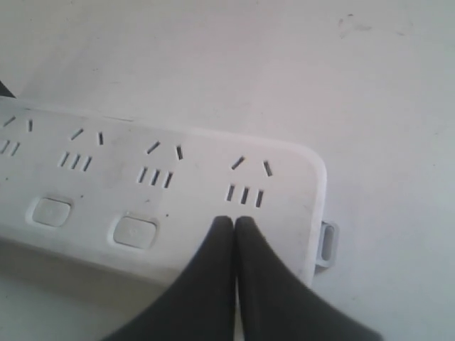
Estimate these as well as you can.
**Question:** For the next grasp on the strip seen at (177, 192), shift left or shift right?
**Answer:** Left.

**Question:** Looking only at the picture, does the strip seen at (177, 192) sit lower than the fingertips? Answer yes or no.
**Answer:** No.

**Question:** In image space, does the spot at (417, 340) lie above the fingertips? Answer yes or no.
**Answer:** No.

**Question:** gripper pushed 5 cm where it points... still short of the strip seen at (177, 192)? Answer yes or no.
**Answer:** No.

